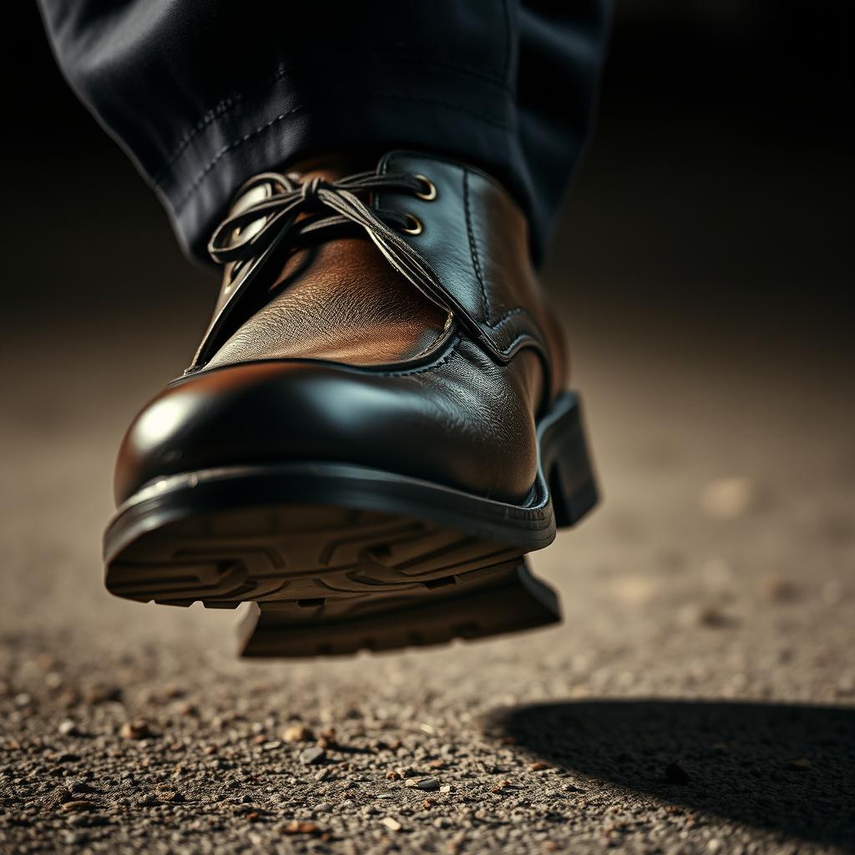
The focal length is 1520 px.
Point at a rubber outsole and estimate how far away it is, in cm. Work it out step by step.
Pixel: (351, 549)
Endpoints: (108, 564), (594, 502)
Size in pixels = sqrt((594 - 108)^2 + (564 - 502)^2) = 490 px
Physical size: about 11.7 cm
Depth = focal length * physical size / size in pixels = 1520 * 11.7 / 490 = 36.3 cm
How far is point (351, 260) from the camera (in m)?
0.416
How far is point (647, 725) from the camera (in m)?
0.455
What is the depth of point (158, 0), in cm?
44.1
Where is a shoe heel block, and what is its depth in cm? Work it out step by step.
Pixel: (405, 619)
Endpoints: (241, 640), (557, 597)
Size in pixels = sqrt((557 - 241)^2 + (640 - 597)^2) = 319 px
Physical size: about 9.6 cm
Depth = focal length * physical size / size in pixels = 1520 * 9.6 / 319 = 45.7 cm
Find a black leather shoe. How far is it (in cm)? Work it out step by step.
Pixel: (358, 422)
Endpoints: (262, 654), (467, 169)
Size in pixels = sqrt((467 - 262)^2 + (654 - 169)^2) = 527 px
Physical size: about 13.4 cm
Depth = focal length * physical size / size in pixels = 1520 * 13.4 / 527 = 38.6 cm
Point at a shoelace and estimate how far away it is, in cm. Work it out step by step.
Pixel: (328, 215)
Endpoints: (225, 218), (474, 321)
Size in pixels = sqrt((474 - 225)^2 + (321 - 218)^2) = 269 px
Physical size: about 7.5 cm
Depth = focal length * physical size / size in pixels = 1520 * 7.5 / 269 = 42.4 cm
